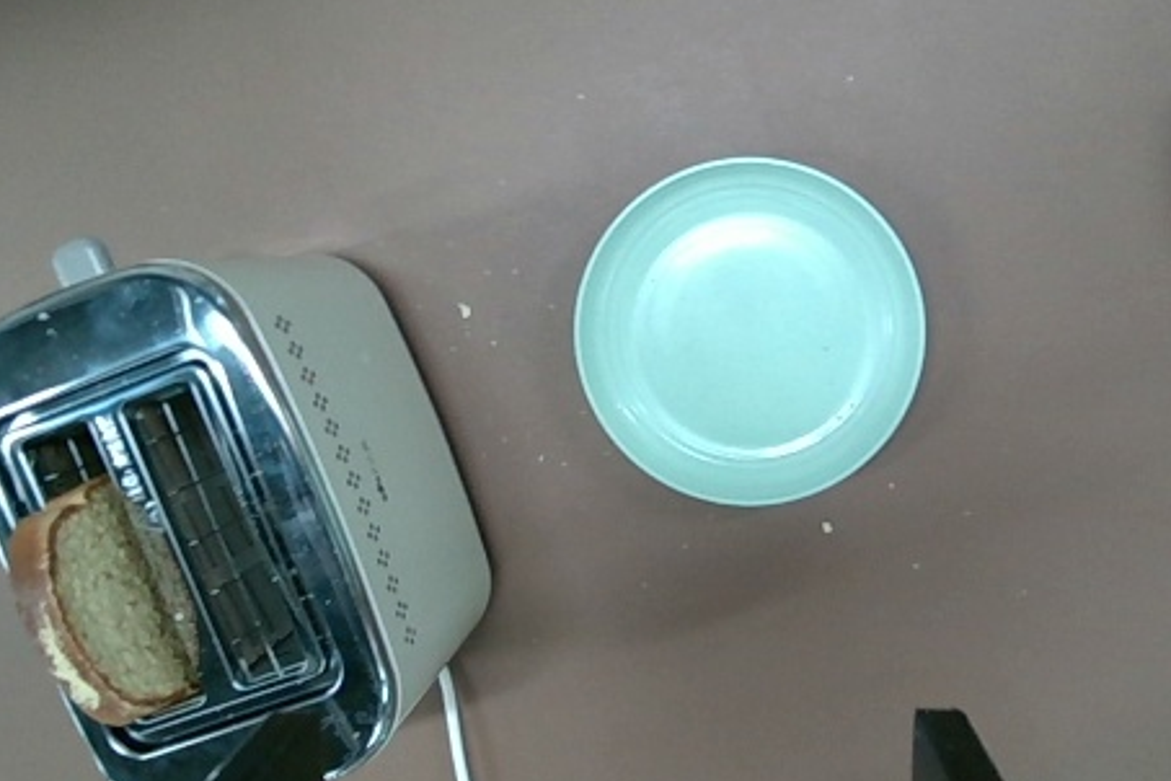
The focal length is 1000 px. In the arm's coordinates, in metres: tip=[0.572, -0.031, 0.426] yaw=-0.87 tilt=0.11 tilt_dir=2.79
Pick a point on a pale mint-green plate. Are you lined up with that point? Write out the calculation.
Pale mint-green plate: pixel (748, 316)
Spot straight below the gripper: (740, 352)
Offset right in the picture ≈ 0.005 m
Offset up in the picture ≈ 0.021 m
Picture right, in the arm's axes = (cos(yaw), sin(yaw)) = (cos(-0.87), sin(-0.87)) = (0.645, -0.764)
Picture up, in the arm's axes = (-sin(yaw), cos(yaw)) = (0.764, 0.645)
Move = offset right × picture right + offset up × picture up = 0.005 × (0.645, -0.764) + 0.021 × (0.764, 0.645) = (0.019, 0.010) m
Goal = tip + move = (0.572, -0.031) + (0.019, 0.010) = (0.591, -0.021) m
Distance to move = √(0.019² + 0.010²) = 0.021 m
Lined up (within 0.02 m)? 0.021 ≥ 0.02, so no
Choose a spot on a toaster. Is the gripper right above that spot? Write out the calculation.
Toaster: pixel (249, 399)
Spot straight below the gripper: (740, 352)
Offset right in the picture ≈ -0.205 m
Offset up in the picture ≈ 0.007 m (as if seen from straight overhead; perspective puts the point's pixel below the landing spot)
Picture right, in the arm's axes = (cos(yaw), sin(yaw)) = (cos(-0.87), sin(-0.87)) = (0.645, -0.764)
Picture up, in the arm's axes = (-sin(yaw), cos(yaw)) = (0.764, 0.645)
Move = offset right × picture right + offset up × picture up = -0.205 × (0.645, -0.764) + 0.007 × (0.764, 0.645) = (-0.127, 0.161) m
Goal = tip + move = (0.572, -0.031) + (-0.127, 0.161) = (0.445, 0.130) m
Distance to move = √((-0.127)² + 0.161²) = 0.205 m
Lined up (within 0.02 m)? 0.205 ≥ 0.02, so no
